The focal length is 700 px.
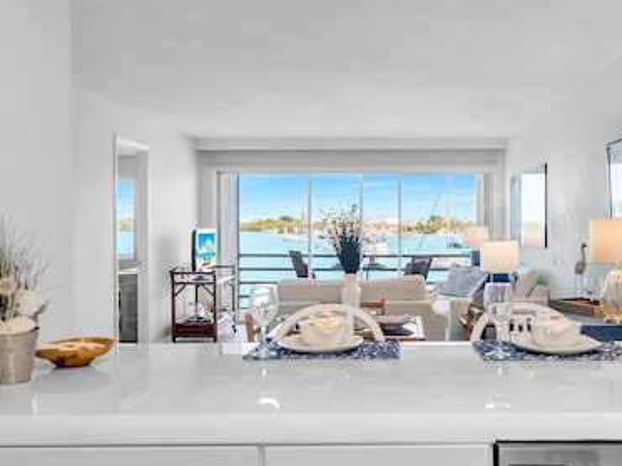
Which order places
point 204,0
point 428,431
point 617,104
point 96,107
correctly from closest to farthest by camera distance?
point 428,431, point 204,0, point 617,104, point 96,107

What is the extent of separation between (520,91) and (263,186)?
203 inches

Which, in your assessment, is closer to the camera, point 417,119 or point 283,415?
point 283,415

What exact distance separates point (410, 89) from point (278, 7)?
7.44 feet

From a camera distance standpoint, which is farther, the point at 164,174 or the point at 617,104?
the point at 164,174

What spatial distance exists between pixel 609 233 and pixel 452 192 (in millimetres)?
6551

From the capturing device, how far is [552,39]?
162 inches

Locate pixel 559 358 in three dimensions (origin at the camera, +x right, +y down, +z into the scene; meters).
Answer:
(0.66, 0.33, 1.82)

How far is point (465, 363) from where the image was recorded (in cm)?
178

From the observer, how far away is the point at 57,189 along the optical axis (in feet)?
7.06

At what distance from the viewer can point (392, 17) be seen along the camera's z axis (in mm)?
3815

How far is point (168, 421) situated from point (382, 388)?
0.45 metres

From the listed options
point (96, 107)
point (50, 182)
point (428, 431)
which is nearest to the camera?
point (428, 431)

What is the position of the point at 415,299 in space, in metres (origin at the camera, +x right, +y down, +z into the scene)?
(0.82, 0.52, 5.43)

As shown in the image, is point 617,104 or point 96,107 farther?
point 96,107

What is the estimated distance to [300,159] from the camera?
9.42 m

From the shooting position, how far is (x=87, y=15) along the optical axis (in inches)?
155

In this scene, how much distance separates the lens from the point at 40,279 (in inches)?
80.7

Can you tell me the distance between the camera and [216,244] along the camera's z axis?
933 cm

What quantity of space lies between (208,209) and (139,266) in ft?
7.31

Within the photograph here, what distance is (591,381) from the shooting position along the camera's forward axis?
154 centimetres

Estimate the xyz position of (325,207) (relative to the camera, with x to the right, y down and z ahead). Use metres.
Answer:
(0.21, -0.36, 10.01)

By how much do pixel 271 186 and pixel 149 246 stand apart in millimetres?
3026
